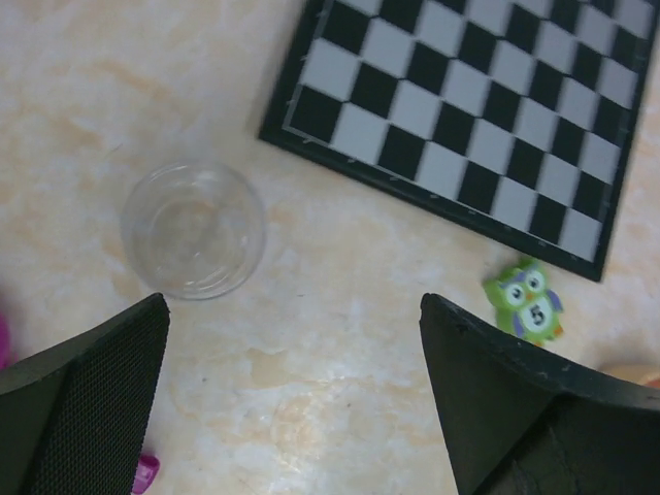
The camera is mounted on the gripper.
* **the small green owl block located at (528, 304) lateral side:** right
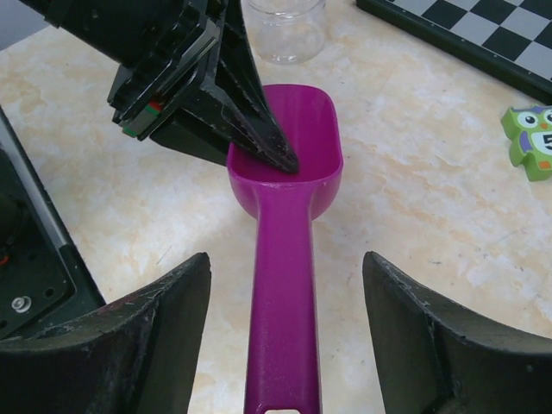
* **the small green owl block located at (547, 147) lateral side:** right
